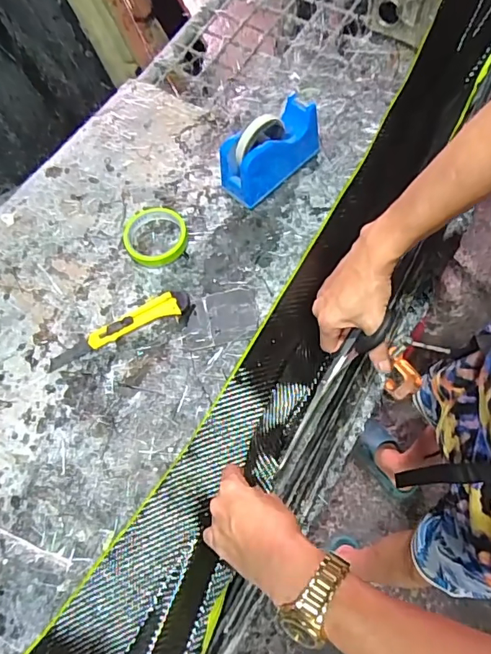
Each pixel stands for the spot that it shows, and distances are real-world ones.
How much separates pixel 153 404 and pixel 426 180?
0.410 m

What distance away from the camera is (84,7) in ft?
4.370

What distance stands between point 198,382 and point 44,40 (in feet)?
4.241

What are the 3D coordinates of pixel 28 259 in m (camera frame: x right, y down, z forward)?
(-0.323, -0.100, 0.695)

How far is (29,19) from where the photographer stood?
51.89 inches

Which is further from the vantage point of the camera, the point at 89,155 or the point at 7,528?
the point at 89,155

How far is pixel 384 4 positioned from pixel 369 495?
1.115 m

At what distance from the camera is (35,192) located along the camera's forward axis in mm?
747

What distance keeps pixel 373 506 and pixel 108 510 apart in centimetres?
90.1

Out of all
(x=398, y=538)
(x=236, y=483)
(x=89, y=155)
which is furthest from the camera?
(x=398, y=538)

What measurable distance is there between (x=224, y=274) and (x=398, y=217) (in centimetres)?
28.4

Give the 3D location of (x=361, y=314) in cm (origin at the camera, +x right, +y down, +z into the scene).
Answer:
(12.3, -1.3, 49.1)

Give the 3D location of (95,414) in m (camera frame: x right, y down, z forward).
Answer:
(-0.194, 0.114, 0.603)

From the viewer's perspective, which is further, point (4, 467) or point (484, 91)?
point (484, 91)

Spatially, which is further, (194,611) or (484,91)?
(484,91)

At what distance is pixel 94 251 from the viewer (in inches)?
27.60

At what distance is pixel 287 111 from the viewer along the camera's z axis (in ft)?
2.276

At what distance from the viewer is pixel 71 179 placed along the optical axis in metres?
0.746

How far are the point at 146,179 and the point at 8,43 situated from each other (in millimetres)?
935

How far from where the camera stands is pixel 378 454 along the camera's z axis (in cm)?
123.2

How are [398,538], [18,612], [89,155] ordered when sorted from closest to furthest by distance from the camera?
[18,612] → [89,155] → [398,538]

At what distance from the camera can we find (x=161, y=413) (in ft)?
1.955

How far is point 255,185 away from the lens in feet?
2.288
